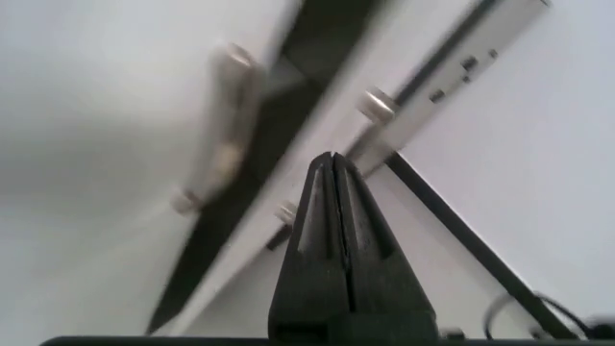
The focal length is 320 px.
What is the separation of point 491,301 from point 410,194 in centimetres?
48.9

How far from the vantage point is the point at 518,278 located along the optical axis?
1.162m

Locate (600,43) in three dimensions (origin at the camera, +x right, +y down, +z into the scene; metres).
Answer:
(0.775, -0.350, 0.804)

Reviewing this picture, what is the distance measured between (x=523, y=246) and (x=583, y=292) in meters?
0.224

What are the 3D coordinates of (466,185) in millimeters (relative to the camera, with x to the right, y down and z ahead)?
(603, 33, 1153)

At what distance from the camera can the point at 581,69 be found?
84.2cm

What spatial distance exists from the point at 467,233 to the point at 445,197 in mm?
162

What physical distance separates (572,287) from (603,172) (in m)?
0.445

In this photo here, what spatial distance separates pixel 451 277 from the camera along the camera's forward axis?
1.157 m

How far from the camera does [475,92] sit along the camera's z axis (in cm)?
101.4

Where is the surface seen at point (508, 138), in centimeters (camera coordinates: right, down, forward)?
(66.9, -12.5, 100.8)

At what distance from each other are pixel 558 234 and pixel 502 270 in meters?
0.249

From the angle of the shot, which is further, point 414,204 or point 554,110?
point 414,204

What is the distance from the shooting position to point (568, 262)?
1.042 m

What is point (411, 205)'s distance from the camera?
1.275 m

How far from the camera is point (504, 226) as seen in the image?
112.3cm

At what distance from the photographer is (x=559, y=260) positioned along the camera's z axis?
1057 mm

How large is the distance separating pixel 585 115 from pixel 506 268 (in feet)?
1.983

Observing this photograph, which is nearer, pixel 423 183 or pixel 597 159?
pixel 597 159

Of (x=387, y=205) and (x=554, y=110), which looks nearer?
(x=554, y=110)

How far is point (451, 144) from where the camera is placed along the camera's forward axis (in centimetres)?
112.9
